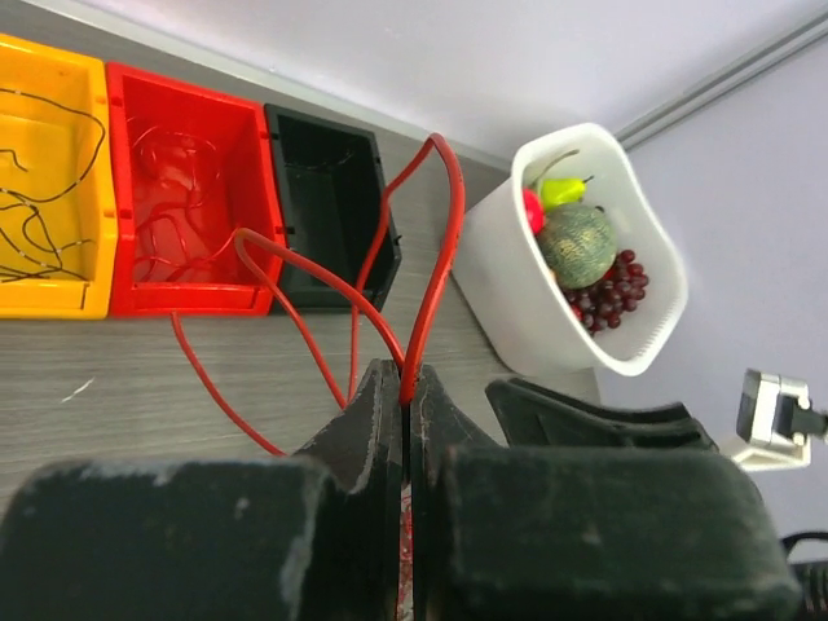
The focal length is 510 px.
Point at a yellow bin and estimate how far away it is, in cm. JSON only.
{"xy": [49, 194], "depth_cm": 37.8}
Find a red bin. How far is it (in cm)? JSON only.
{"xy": [181, 194], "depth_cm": 44.5}
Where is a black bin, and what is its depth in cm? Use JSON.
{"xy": [329, 194], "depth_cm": 55.2}
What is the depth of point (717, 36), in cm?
63.6
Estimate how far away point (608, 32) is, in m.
0.60
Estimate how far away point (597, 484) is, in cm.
3.3
